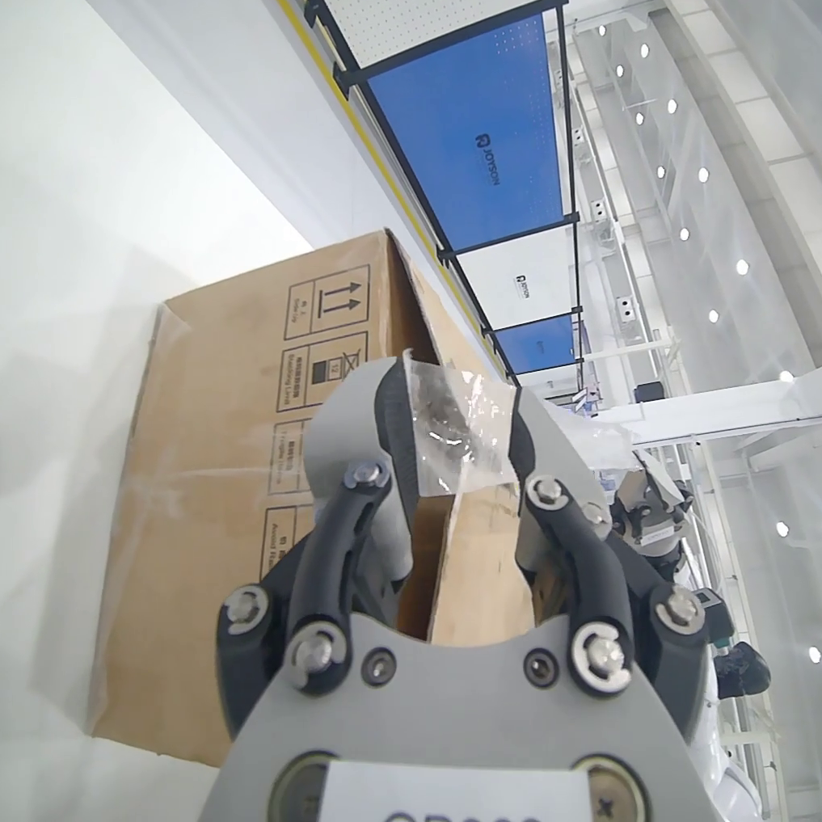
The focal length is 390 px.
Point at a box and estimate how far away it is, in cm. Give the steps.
Pixel: (248, 355)
Edges: (93, 685), (388, 235)
Size in the image = √((388 - 93)² + (685 - 235)²) = 538 px
Physical size ≈ 25.4 cm
Distance = focal length · physical size / size in the image = 390 · 25.4 / 538 = 18.4 cm
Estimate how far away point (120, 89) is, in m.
0.229
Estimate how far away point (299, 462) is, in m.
0.165
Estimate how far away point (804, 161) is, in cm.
549.9
